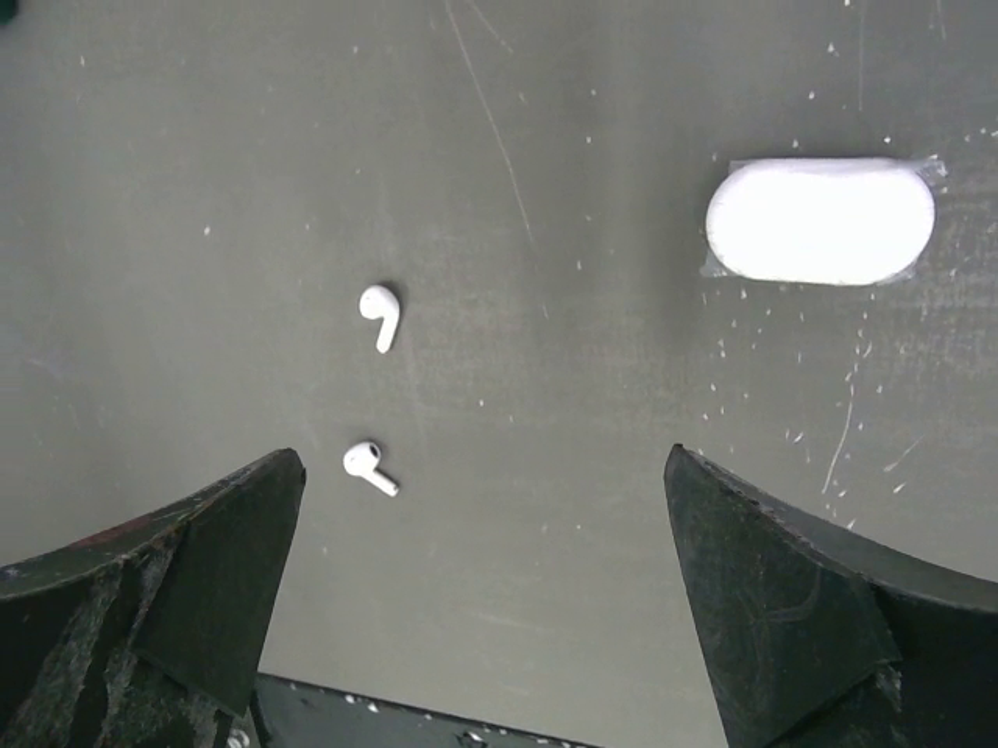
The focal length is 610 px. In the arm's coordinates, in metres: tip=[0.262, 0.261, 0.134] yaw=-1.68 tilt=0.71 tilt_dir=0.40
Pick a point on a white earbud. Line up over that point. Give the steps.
White earbud: at (379, 304)
Where the gripper would land: (597, 358)
Error right in the picture ≈ -0.099 m
Error up in the picture ≈ 0.017 m
Picture right, in the arm's axes = (cos(yaw), sin(yaw)) = (cos(-1.68), sin(-1.68)) = (-0.109, -0.994)
Picture up, in the arm's axes = (-sin(yaw), cos(yaw)) = (0.994, -0.109)
Move = error right × picture right + error up × picture up = -0.099 × (-0.109, -0.994) + 0.017 × (0.994, -0.109) = (0.028, 0.097) m
Target = tip + move = (0.262, 0.261) + (0.028, 0.097) = (0.290, 0.358) m
Distance to move = √(0.028² + 0.097²) = 0.101 m
Lined up before the move (within 0.02 m)? 0.101 ≥ 0.02, so no
